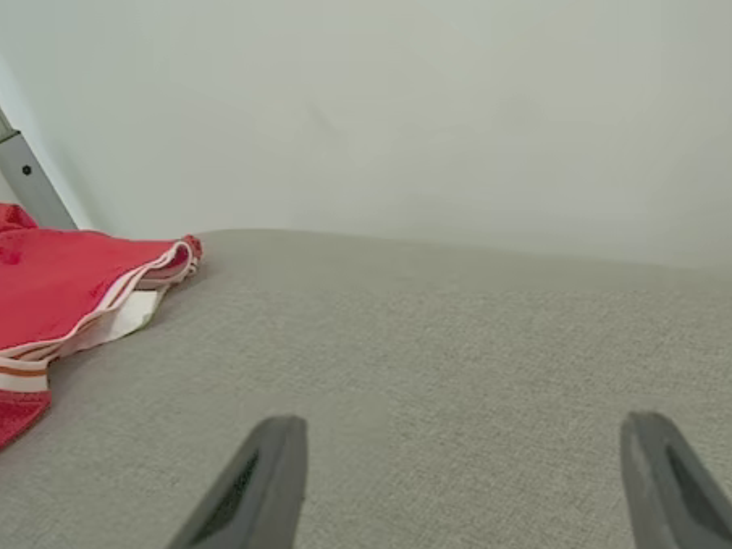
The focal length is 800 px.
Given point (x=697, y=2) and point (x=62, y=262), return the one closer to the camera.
point (x=697, y=2)

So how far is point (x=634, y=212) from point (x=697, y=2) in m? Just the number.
0.149

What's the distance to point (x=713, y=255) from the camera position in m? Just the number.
0.517

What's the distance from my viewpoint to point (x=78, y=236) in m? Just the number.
0.557

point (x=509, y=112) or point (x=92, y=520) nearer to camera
point (x=92, y=520)

